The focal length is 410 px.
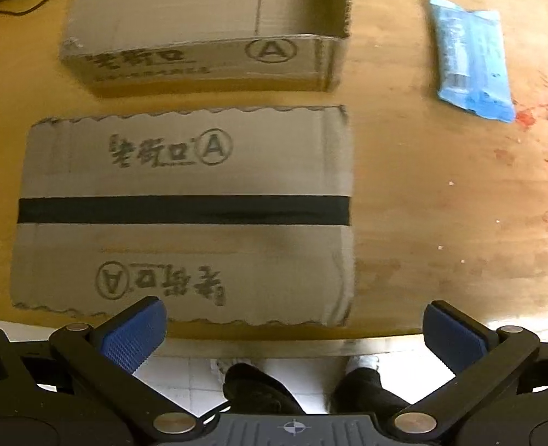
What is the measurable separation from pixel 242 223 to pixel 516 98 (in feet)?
0.940

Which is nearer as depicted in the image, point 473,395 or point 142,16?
point 473,395

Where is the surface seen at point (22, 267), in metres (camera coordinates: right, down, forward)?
(-0.167, 0.030, 0.233)

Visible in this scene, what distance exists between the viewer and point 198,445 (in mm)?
57

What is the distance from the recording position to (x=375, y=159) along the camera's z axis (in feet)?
1.051

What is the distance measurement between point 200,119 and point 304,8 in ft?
0.597

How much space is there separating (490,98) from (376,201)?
138 mm

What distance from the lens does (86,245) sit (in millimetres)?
234

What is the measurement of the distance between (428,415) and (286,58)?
268 millimetres

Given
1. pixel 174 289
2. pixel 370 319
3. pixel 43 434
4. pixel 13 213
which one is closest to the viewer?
pixel 43 434

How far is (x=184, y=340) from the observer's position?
0.296 m

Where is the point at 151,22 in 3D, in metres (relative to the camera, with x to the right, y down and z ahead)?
(-0.120, -0.193, 0.349)

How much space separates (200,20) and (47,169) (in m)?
0.202

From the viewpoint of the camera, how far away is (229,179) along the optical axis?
0.771ft

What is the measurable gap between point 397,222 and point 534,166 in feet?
0.477

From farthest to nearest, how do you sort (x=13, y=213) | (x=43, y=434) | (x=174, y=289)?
1. (x=13, y=213)
2. (x=174, y=289)
3. (x=43, y=434)

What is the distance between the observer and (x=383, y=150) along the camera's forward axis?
321 mm

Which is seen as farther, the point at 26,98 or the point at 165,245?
the point at 26,98

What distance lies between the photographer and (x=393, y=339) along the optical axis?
29.8 cm

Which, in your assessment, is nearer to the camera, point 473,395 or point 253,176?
point 473,395

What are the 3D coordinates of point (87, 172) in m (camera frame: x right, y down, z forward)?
(-0.120, -0.032, 0.241)

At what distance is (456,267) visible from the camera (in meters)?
0.303

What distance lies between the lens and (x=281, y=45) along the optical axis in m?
0.263
